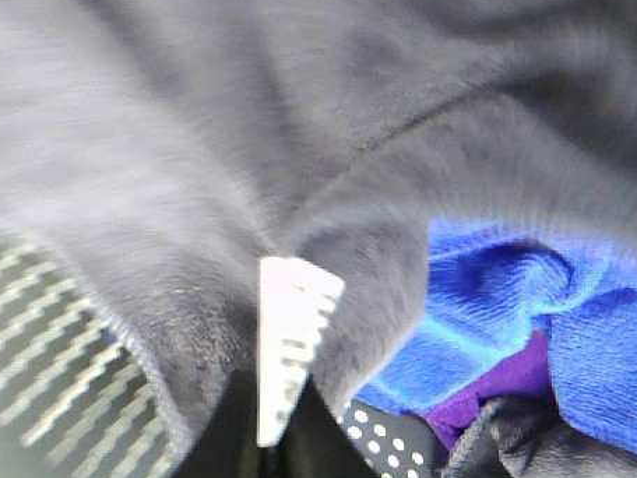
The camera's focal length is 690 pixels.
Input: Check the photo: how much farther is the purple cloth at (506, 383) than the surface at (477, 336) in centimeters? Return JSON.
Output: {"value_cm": 7.1}
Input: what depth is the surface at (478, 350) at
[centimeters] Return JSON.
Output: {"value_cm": 23.3}
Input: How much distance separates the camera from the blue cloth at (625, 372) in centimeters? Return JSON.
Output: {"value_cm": 22.4}
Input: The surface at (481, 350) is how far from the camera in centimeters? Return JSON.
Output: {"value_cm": 23.2}
